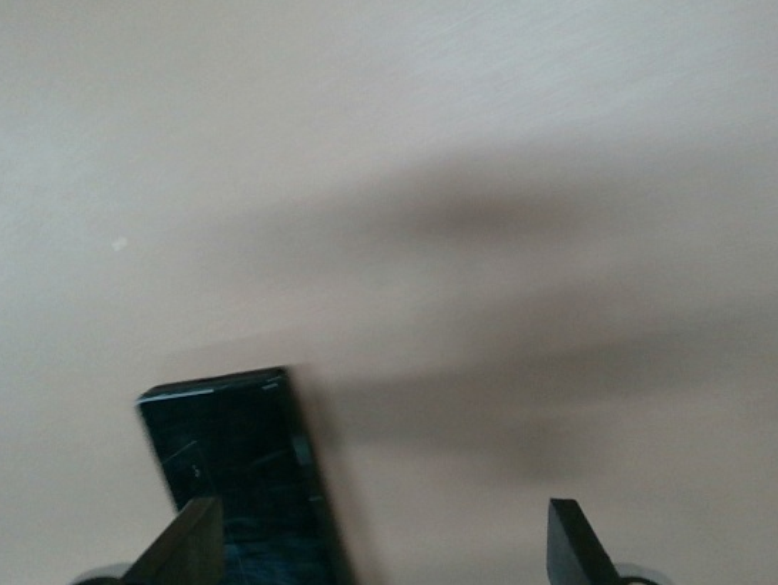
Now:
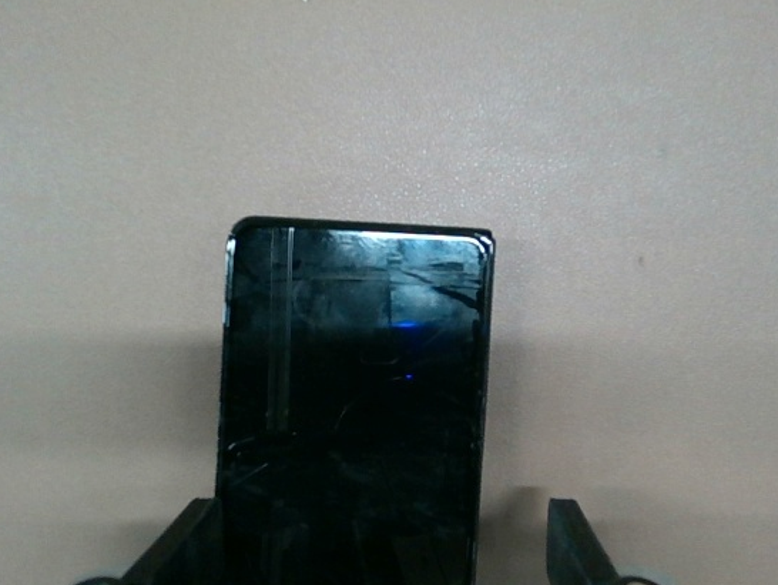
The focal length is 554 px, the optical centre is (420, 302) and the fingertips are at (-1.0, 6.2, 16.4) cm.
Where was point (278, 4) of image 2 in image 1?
[105, 256]
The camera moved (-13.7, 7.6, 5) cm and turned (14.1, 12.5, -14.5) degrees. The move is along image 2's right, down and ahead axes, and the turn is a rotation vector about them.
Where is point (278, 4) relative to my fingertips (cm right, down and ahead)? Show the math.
Match in image 1: (105, 256)
Lens distortion: small
Corrected for the turn = (105, 256) rotated by (-14.1, -12.5, 14.5) degrees = (-67, 289)
Parallax in x = -67 - 278 = -345 px
Pixels from centre = -67 - 420 = -487 px
Depth = (focal length * move right - pixels from centre * move ahead) / parallax = (554 * (-13.7) - (-487) * 5) / (-345) = (-7589.8 - (-2435)) / (-345) = -5154.8 / (-345) = 14.9 cm
Right of the camera = (x - centre x) * depth / focal length = (278 - 420) * 14.9 / 554 = -3.8 cm
Down from the camera = (y - centre y) * depth / focal length = (4 - 302) * 14.9 / 554 = -8.0 cm
From the fingertips = (right, down, depth) - fingertips = (-3.8, -8.0, 14.9) - (-1.0, 6.2, 16.4) = (-2.8, -14.2, -1.5) cm
Between the fingers? no
